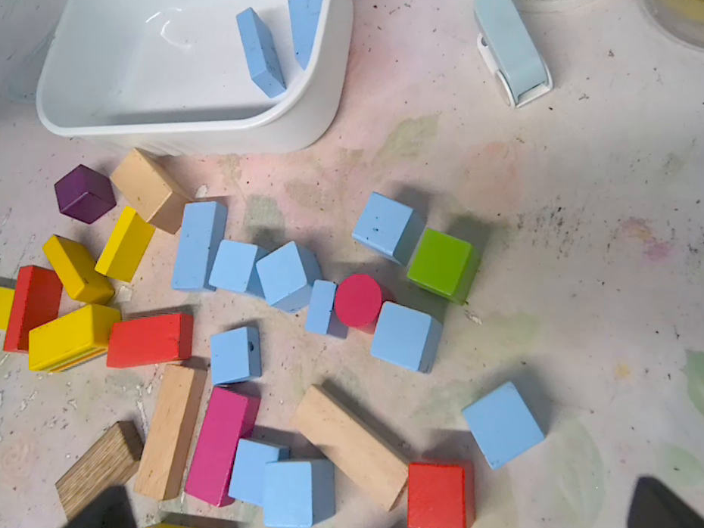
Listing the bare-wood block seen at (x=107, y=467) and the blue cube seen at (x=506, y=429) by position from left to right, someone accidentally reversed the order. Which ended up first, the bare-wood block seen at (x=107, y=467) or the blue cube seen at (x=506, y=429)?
the blue cube
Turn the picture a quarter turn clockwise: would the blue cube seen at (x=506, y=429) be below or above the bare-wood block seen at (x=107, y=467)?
below
